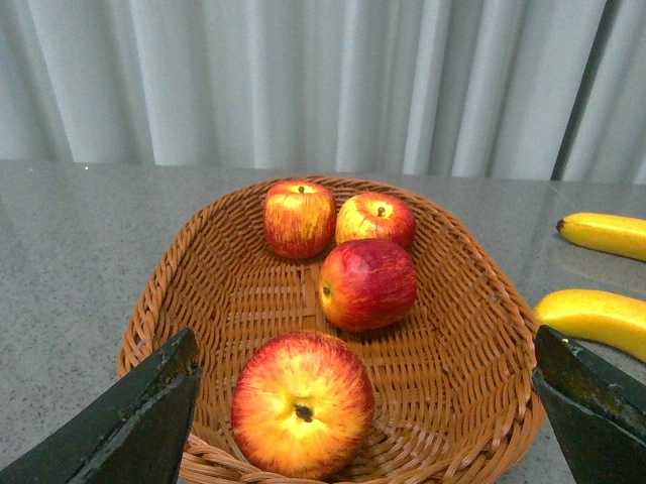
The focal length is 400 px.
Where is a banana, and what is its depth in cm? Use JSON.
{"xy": [616, 234], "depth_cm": 43.0}
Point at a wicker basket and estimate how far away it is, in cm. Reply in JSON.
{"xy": [460, 413], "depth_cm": 23.7}
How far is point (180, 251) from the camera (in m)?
0.304
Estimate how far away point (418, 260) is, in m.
0.369
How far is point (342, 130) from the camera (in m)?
0.635
